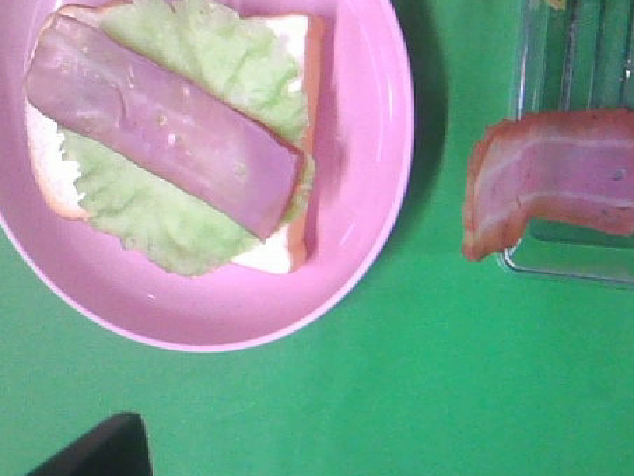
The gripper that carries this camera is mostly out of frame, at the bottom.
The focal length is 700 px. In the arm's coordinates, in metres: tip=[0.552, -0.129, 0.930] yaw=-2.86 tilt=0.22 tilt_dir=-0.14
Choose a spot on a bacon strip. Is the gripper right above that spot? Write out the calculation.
Bacon strip: pixel (580, 168)
Going straight down, the gripper lands at: (471, 224)
Offset right in the picture ≈ 0.043 m
Offset up in the picture ≈ 0.026 m
Picture right, in the arm's axes = (cos(yaw), sin(yaw)) = (cos(-2.86), sin(-2.86)) = (-0.961, -0.278)
Picture up, in the arm's axes = (-sin(yaw), cos(yaw)) = (0.278, -0.961)
Move = offset right · picture right + offset up · picture up = 0.043 · (-0.961, -0.278) + 0.026 · (0.278, -0.961) = (-0.034, -0.037) m
New position = tip + move = (0.552, -0.129) + (-0.034, -0.037) = (0.518, -0.166) m
Distance to move = √((-0.034)² + (-0.037)²) = 0.050 m
Lined up (within 0.02 m)? 0.050 ≥ 0.02, so no
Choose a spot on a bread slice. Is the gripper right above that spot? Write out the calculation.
Bread slice: pixel (282, 252)
Going straight down, the gripper lands at: (471, 224)
Offset right in the picture ≈ -0.079 m
Offset up in the picture ≈ -0.011 m
Picture right, in the arm's axes = (cos(yaw), sin(yaw)) = (cos(-2.86), sin(-2.86)) = (-0.961, -0.278)
Picture up, in the arm's axes = (-sin(yaw), cos(yaw)) = (0.278, -0.961)
Move = offset right · picture right + offset up · picture up = -0.079 · (-0.961, -0.278) + (-0.011) · (0.278, -0.961) = (0.073, 0.033) m
New position = tip + move = (0.552, -0.129) + (0.073, 0.033) = (0.625, -0.096) m
Distance to move = √(0.073² + 0.033²) = 0.080 m
Lined up (within 0.02 m)? 0.080 ≥ 0.02, so no
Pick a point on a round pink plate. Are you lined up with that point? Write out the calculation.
Round pink plate: pixel (234, 308)
Going straight down, the gripper lands at: (471, 224)
Offset right in the picture ≈ -0.107 m
Offset up in the picture ≈ -0.043 m
Picture right, in the arm's axes = (cos(yaw), sin(yaw)) = (cos(-2.86), sin(-2.86)) = (-0.961, -0.278)
Picture up, in the arm's axes = (-sin(yaw), cos(yaw)) = (0.278, -0.961)
Move = offset right · picture right + offset up · picture up = -0.107 · (-0.961, -0.278) + (-0.043) · (0.278, -0.961) = (0.091, 0.071) m
New position = tip + move = (0.552, -0.129) + (0.091, 0.071) = (0.643, -0.058) m
Distance to move = √(0.091² + 0.071²) = 0.115 m
Lined up (within 0.02 m)? 0.115 ≥ 0.02, so no
